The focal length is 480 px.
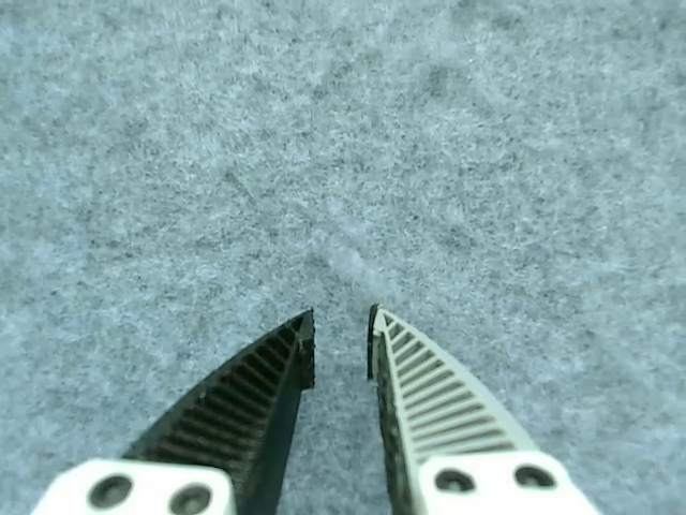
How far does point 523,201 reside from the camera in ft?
0.434

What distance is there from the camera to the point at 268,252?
0.440ft

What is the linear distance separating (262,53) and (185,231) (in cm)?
5.4

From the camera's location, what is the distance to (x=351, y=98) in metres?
0.135

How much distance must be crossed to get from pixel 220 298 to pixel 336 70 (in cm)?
7.1

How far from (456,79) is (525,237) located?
4.8 centimetres

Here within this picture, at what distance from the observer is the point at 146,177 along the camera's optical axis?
137 mm

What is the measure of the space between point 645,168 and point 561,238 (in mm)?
30

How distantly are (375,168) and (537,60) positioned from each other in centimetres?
5.4

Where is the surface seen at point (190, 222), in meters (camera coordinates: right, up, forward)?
(-0.043, 0.010, 0.135)

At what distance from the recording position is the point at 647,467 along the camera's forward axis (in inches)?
4.98

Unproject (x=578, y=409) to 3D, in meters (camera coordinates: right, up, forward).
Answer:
(0.062, -0.040, 0.128)

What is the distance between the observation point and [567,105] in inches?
5.25

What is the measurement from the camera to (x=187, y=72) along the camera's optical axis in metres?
0.138

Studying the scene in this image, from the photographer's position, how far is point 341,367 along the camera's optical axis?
0.131 meters

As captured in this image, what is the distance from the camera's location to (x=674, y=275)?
0.426 ft

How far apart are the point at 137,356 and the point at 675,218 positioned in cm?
15.2

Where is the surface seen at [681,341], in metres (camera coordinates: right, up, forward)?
(0.090, -0.022, 0.129)
